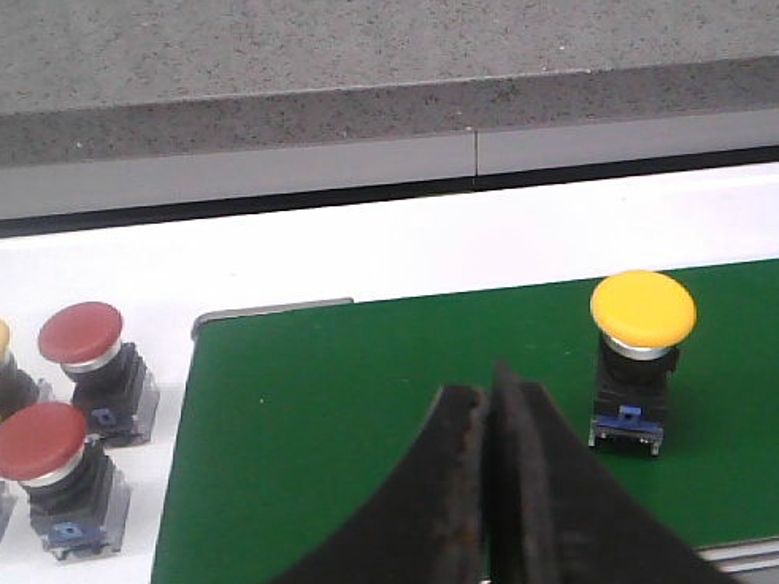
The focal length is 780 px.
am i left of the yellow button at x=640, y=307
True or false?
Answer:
true
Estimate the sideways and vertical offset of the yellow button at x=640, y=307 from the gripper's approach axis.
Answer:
It's 2.4 inches right and 2.0 inches down in the gripper's frame.
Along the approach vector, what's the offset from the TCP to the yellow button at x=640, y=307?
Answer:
The yellow button at x=640, y=307: 6.9 inches.
